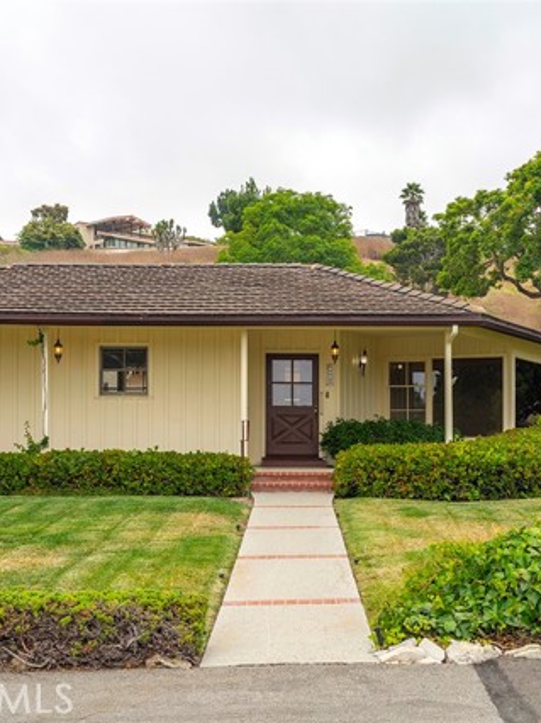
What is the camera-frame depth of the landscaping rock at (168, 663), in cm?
514.5
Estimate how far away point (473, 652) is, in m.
5.164
